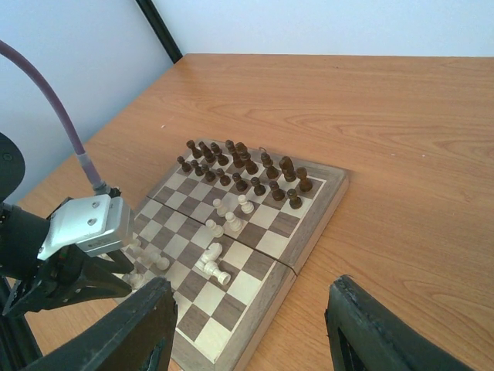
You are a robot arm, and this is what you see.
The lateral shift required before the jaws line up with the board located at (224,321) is 28 mm to the left.
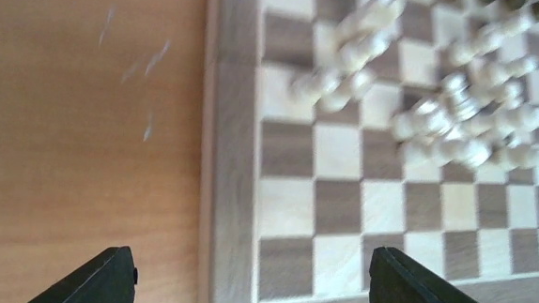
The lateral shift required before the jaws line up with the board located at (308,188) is 29 mm to the right.
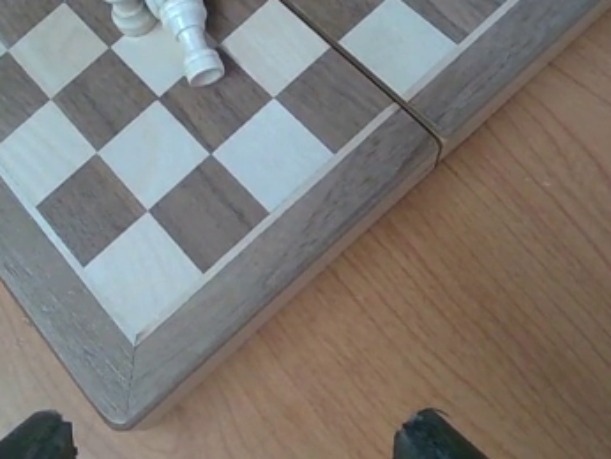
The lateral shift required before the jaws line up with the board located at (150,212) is 29 mm to the left.
